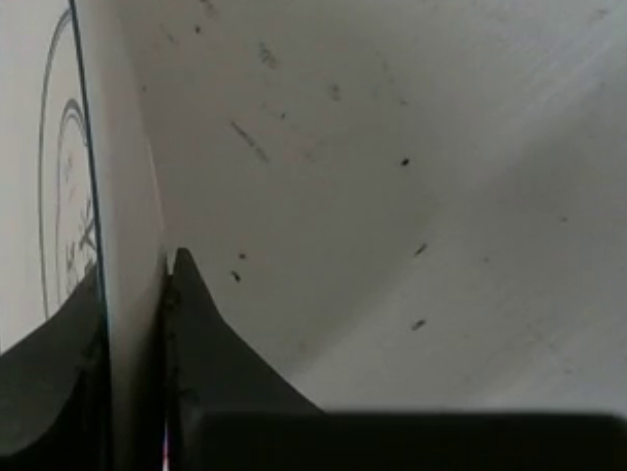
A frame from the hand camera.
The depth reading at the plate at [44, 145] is 231 mm.
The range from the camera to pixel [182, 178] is 234 mm.
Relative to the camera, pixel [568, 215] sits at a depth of 213 mm.
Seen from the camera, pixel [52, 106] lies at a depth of 223 mm.
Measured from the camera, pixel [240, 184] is 231 mm away.
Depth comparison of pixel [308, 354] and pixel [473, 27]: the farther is pixel [308, 354].
